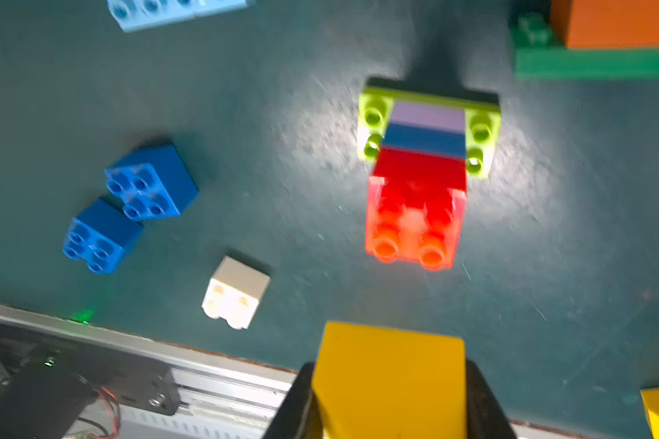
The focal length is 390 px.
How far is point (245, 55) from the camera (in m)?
0.184
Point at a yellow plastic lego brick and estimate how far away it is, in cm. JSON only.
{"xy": [390, 377], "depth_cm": 7.9}
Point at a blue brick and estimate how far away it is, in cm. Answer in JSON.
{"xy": [150, 182], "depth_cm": 20.4}
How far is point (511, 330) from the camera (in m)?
0.245
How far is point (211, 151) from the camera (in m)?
0.216
